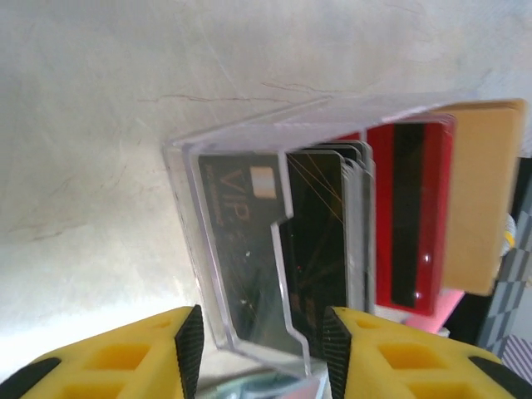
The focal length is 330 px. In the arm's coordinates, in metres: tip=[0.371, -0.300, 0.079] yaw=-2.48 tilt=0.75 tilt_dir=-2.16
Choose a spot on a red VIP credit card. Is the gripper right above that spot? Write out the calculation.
Red VIP credit card: pixel (412, 149)
Spot straight below the gripper: (171, 262)
Error right in the picture ≈ 0.068 m
Error up in the picture ≈ 0.046 m
Picture right, in the arm's axes = (cos(yaw), sin(yaw)) = (cos(-2.48), sin(-2.48)) = (-0.789, -0.614)
Picture up, in the arm's axes = (-sin(yaw), cos(yaw)) = (0.614, -0.789)
Move = error right × picture right + error up × picture up = 0.068 × (-0.789, -0.614) + 0.046 × (0.614, -0.789) = (-0.025, -0.078) m
New position = tip + move = (0.371, -0.300) + (-0.025, -0.078) = (0.346, -0.378) m
Distance to move = √((-0.025)² + (-0.078)²) = 0.082 m
Lined up (within 0.02 m)? 0.082 ≥ 0.02, so no
